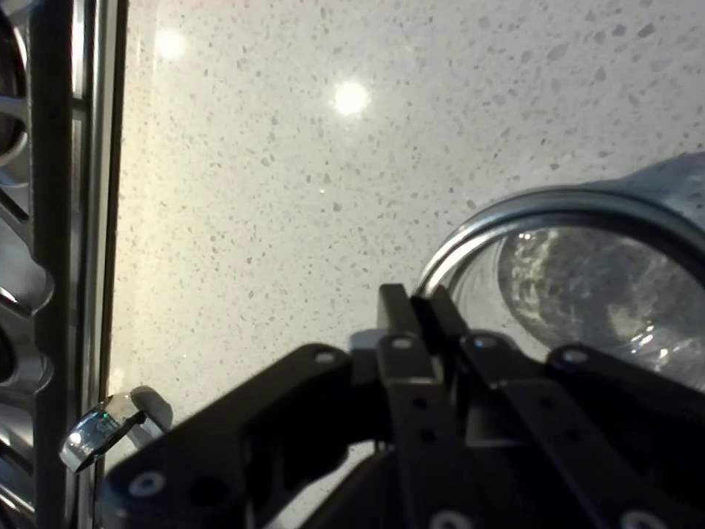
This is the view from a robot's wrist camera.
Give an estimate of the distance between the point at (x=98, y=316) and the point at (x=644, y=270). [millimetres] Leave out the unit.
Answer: 302
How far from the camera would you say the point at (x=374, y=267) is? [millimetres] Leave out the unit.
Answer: 258
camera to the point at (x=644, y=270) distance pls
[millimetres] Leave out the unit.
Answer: 214
